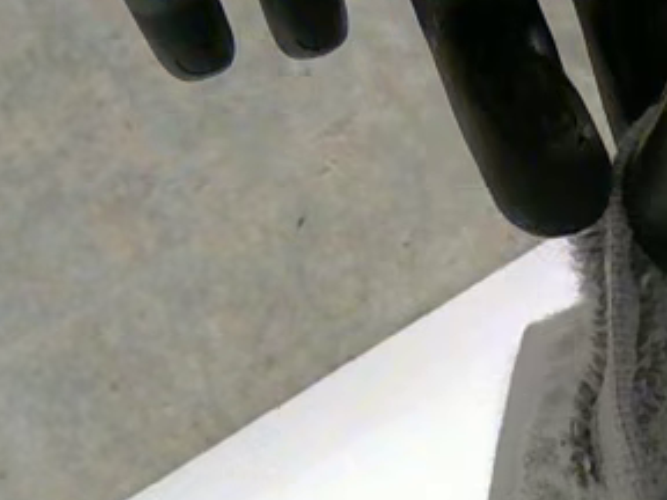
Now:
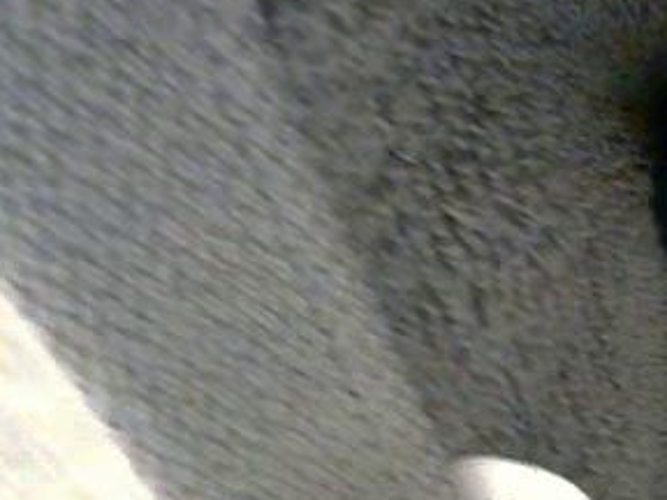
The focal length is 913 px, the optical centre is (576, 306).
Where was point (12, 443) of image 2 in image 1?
out of view
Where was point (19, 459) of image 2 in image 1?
out of view
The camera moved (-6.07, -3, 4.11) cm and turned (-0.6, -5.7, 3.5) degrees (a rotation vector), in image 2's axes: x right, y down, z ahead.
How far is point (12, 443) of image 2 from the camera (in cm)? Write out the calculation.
Match in image 1: out of view, so can't triangulate
Estimated depth ≈ 52.0 cm
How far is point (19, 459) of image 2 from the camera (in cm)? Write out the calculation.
Match in image 1: out of view, so can't triangulate
Estimated depth ≈ 52.2 cm
